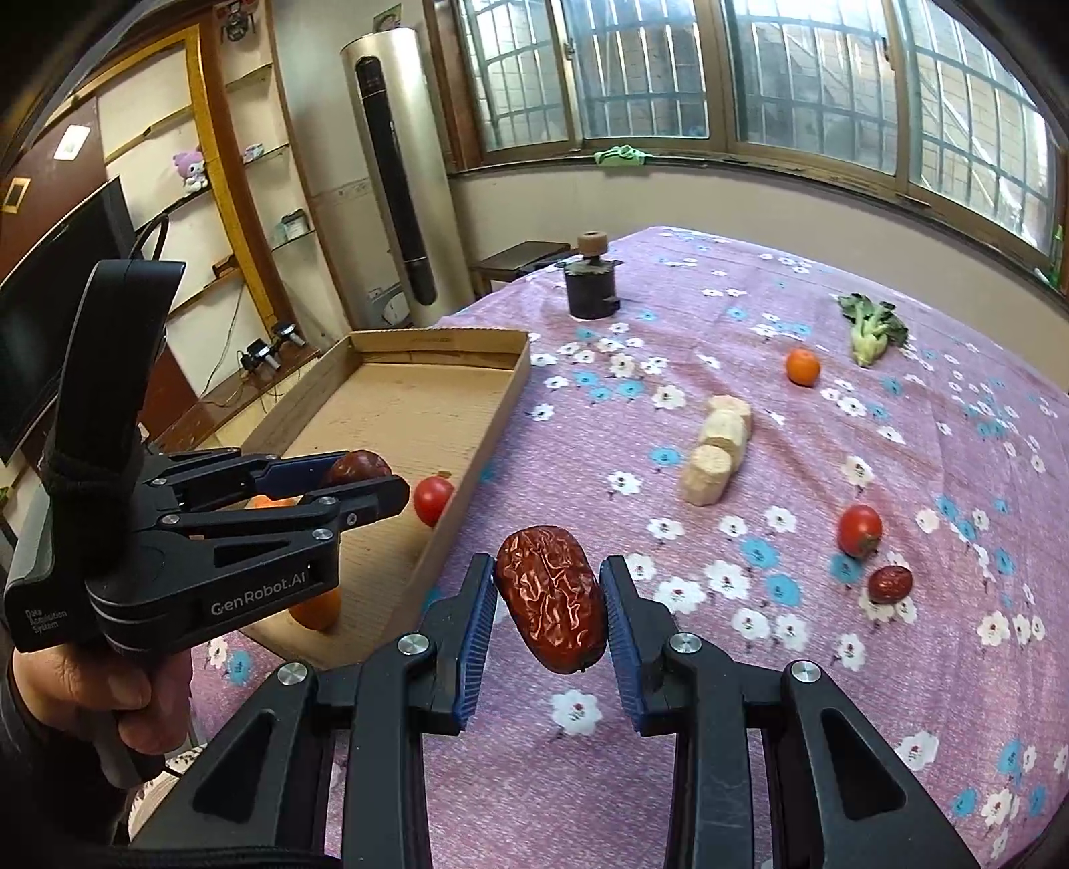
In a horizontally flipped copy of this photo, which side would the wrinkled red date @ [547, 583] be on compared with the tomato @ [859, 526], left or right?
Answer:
right
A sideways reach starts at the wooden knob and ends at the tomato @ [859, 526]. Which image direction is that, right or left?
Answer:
right
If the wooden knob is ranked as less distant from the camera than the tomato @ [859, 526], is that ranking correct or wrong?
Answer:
wrong
